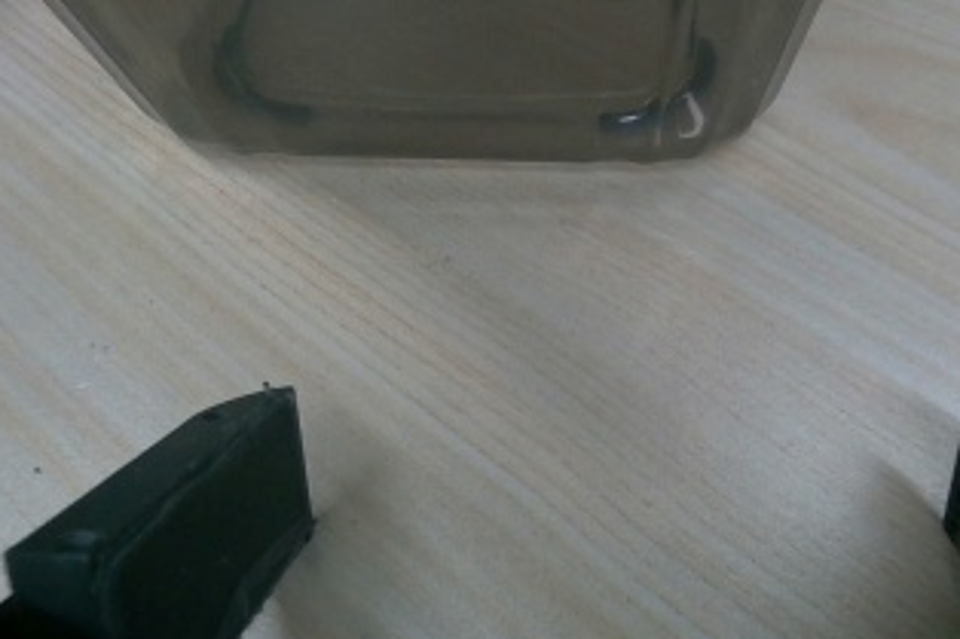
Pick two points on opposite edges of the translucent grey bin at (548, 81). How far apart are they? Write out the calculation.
Physical size ≈ 14.0 cm
Opposite edges: (120, 81), (781, 81)
Size in the image = 781 − 120 = 661 px
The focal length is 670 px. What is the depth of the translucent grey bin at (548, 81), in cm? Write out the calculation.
Depth = focal length × physical size ÷ size in the image = 670 × 14.0 ÷ 661 = 14.2 cm
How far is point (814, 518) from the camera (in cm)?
9.9
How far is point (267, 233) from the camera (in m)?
0.12
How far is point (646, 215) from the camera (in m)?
0.12
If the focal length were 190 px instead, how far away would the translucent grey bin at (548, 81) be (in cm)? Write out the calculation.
Depth = focal length × physical size ÷ size in the image = 190 × 14.0 ÷ 661 = 4.0 cm
